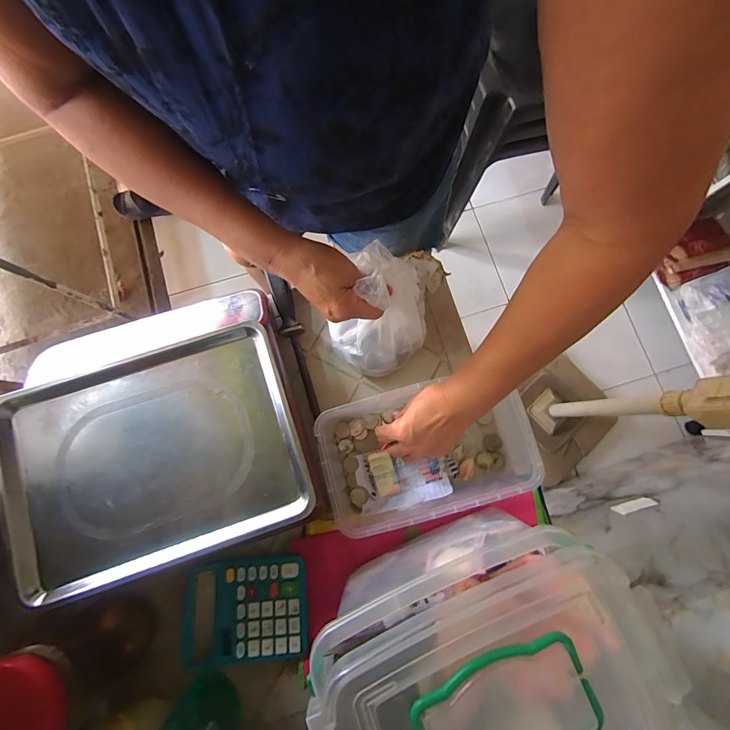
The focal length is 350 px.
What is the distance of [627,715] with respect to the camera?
287mm

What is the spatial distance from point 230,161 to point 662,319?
1404 millimetres

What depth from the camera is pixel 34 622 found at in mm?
391

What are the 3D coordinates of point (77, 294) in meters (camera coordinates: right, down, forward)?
(-0.786, -0.194, 0.951)

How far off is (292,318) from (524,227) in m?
1.13

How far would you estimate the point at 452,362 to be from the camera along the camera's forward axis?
0.52 m

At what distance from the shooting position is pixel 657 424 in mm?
1121

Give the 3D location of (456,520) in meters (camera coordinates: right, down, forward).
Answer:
(0.121, 0.206, 0.460)

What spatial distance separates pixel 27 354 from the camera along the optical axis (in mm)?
1377

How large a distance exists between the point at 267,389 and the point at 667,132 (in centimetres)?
39.0

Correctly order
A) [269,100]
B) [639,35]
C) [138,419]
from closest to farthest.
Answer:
[639,35]
[269,100]
[138,419]

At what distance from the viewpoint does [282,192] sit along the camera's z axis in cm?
30.9

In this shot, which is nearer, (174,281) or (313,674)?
(313,674)

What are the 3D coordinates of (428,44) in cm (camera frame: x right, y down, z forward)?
(3.3, -16.5, 17.9)

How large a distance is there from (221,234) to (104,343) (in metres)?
0.35

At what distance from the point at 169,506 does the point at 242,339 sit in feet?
0.67

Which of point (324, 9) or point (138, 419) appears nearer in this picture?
point (324, 9)

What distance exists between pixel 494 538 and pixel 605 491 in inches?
31.32

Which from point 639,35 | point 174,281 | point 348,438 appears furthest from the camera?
point 174,281

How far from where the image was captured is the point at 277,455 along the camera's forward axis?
1.373 feet

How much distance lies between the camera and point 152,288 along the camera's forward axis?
1302 mm

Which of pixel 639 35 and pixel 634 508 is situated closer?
pixel 639 35

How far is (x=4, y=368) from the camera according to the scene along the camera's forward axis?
133.7 cm
